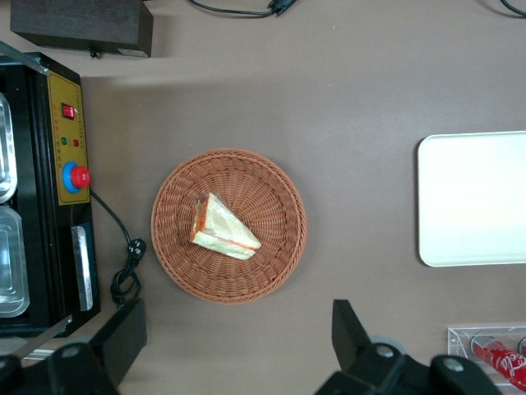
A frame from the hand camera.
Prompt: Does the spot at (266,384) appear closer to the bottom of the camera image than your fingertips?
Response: Yes.

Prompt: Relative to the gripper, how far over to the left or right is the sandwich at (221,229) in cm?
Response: Left by 6.1 centimetres.

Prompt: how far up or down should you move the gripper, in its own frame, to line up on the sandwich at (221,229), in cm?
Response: Down by 5.8 centimetres.

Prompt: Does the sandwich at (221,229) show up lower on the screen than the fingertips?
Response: No.

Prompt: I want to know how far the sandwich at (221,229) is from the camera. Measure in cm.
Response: Approx. 54.6 centimetres.

